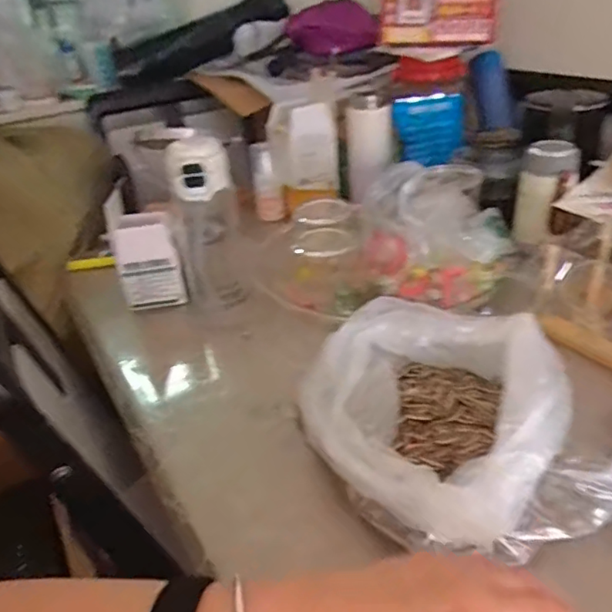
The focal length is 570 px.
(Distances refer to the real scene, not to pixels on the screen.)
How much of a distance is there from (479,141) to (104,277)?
634 millimetres

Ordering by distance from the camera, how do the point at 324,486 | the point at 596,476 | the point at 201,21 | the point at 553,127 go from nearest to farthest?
1. the point at 596,476
2. the point at 324,486
3. the point at 553,127
4. the point at 201,21

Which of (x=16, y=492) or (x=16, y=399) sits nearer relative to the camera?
(x=16, y=399)

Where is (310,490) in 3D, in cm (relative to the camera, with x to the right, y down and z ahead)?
(0.4, 15.8, 49.1)

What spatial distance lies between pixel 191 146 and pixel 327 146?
43.0 centimetres

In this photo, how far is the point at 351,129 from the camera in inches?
36.82

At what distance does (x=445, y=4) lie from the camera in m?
1.01

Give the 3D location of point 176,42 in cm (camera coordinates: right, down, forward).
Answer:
(-35.4, -72.0, 156.6)

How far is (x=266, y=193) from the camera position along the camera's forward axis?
1.01 meters

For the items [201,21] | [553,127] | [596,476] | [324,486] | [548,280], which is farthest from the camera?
[201,21]

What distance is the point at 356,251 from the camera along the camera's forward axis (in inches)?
28.27

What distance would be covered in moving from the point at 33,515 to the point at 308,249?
1.561 ft

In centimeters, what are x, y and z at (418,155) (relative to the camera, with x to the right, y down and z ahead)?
(21.9, -29.4, 112.1)

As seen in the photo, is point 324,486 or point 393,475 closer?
point 393,475

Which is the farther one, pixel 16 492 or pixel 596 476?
pixel 16 492

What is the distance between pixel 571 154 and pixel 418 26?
464 mm

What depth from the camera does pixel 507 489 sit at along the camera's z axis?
0.39 m

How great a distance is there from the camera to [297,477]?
1.634 feet

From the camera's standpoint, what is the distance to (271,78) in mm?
1364

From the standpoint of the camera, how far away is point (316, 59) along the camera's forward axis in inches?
51.60

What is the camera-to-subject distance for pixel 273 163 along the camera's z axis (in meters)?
1.01

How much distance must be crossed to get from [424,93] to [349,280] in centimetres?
53.9

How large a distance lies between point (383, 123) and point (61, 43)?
3.542ft
